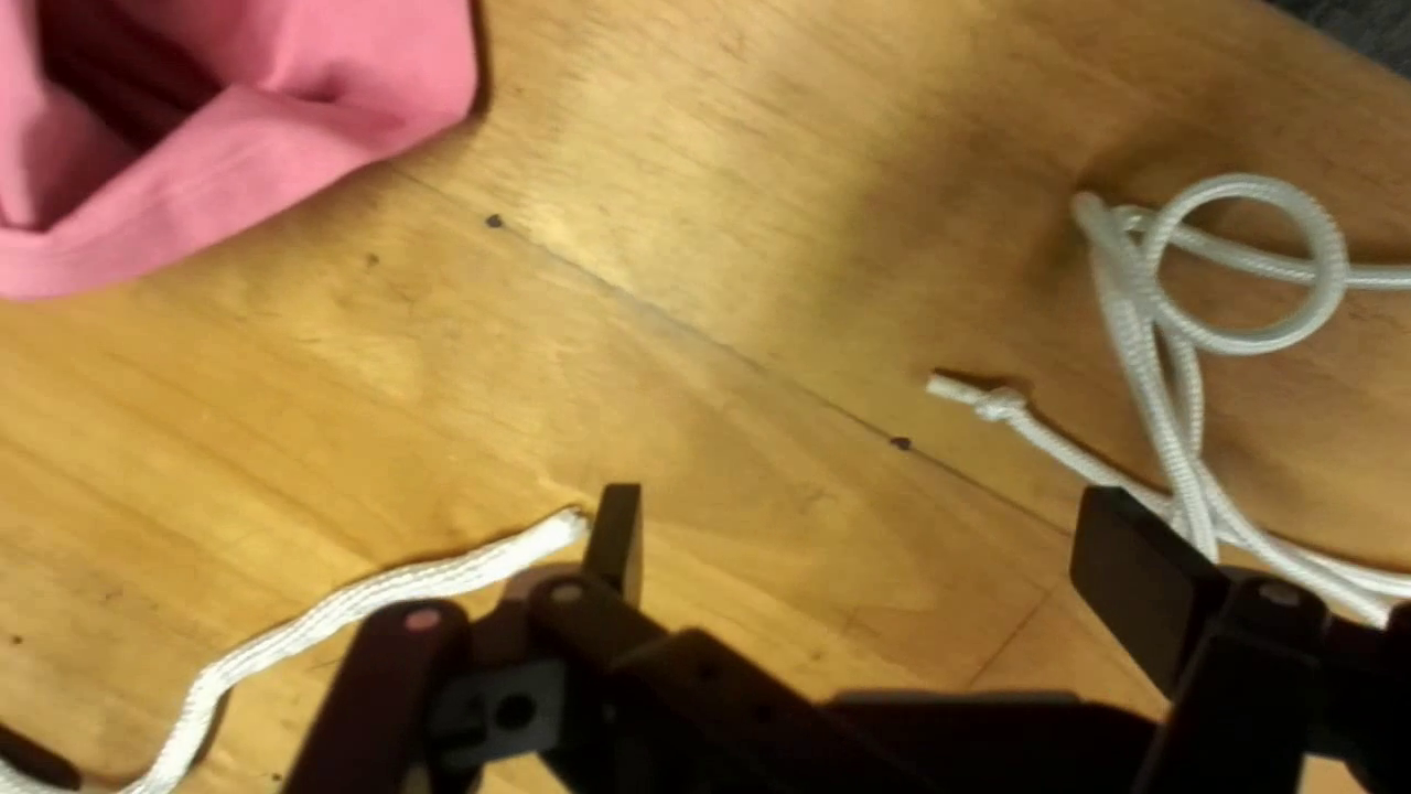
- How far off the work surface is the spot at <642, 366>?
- 0.0 cm.
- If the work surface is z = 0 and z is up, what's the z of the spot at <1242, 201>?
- 0.0 cm.
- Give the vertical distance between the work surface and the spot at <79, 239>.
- 7.0 cm.
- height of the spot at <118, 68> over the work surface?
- 2.3 cm.
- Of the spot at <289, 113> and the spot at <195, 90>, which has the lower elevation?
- The spot at <195, 90>.
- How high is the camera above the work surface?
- 23.7 cm.
